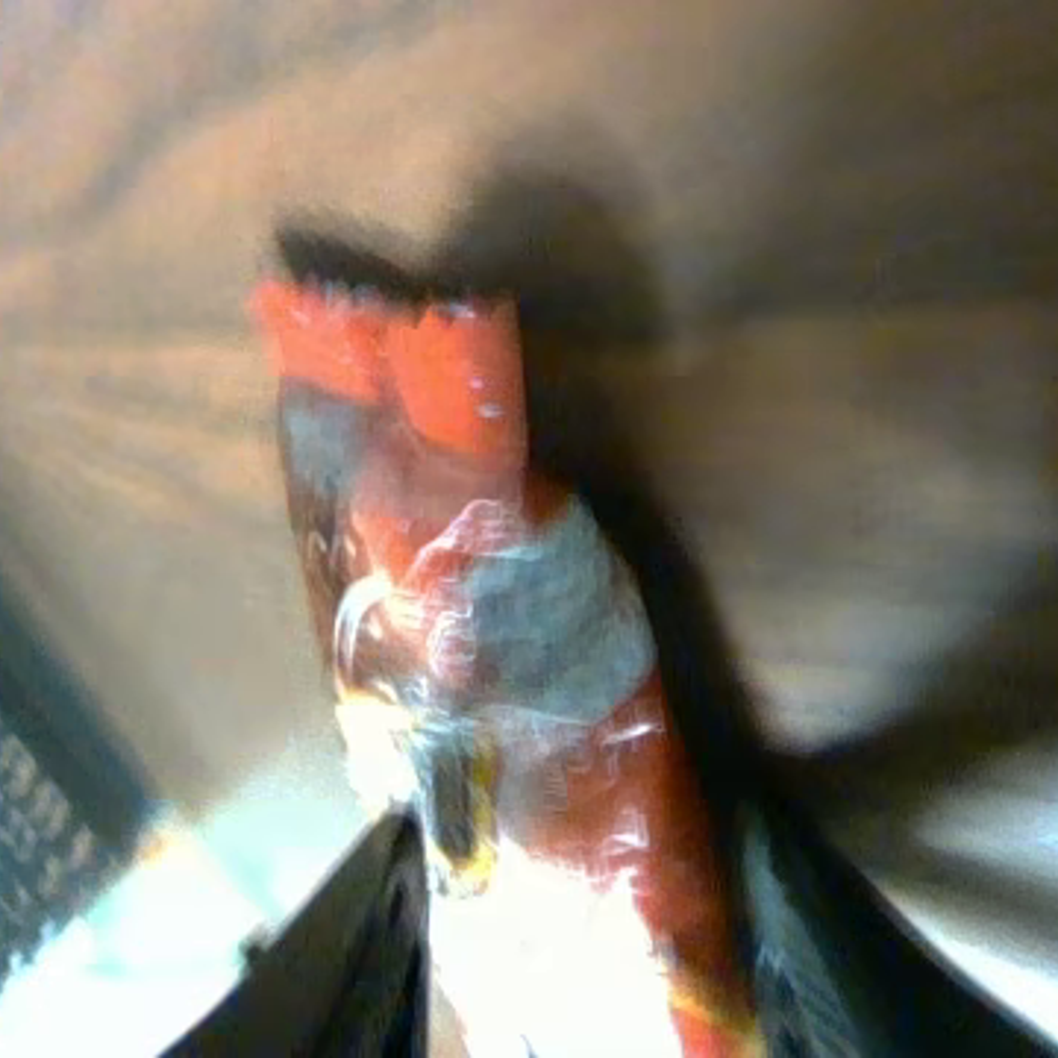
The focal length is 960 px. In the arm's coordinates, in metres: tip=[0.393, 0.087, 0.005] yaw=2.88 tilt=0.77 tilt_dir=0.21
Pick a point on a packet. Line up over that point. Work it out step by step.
Packet: at (480, 589)
Going straight down, the gripper lands at: (556, 875)
Gap right in the picture ~ -0.015 m
Gap up in the picture ~ 0.027 m
Picture right, in the arm's axes = (cos(yaw), sin(yaw)) = (cos(2.88), sin(2.88)) = (-0.966, 0.259)
Picture up, in the arm's axes = (-sin(yaw), cos(yaw)) = (-0.259, -0.966)
Move = gap right * picture right + gap up * picture up = -0.015 * (-0.966, 0.259) + 0.027 * (-0.259, -0.966) = (0.007, -0.030) m
New position = tip + move = (0.393, 0.087) + (0.007, -0.030) = (0.400, 0.057) m
Length of the move = sqrt(0.007**2 + (-0.030)**2) = 0.031 m
Lined up to begin with (within 0.02 m)? 0.031 >= 0.02, so no
